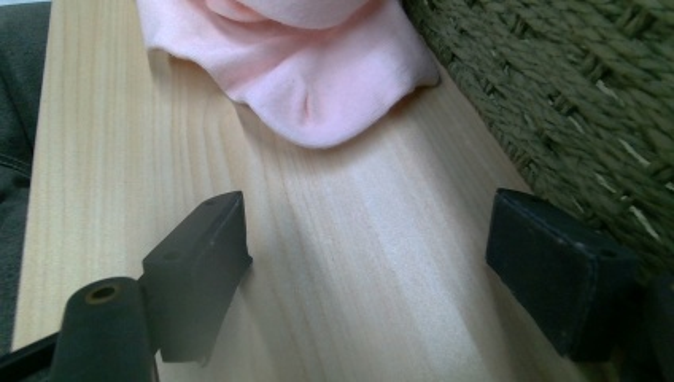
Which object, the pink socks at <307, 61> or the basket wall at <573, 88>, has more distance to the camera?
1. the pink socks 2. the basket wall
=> 1.
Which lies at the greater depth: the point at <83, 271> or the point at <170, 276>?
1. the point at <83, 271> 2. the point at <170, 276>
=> 1.
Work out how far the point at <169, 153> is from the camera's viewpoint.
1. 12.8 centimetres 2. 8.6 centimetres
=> 1.
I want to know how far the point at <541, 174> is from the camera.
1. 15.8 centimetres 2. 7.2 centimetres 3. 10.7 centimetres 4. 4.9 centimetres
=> 3.
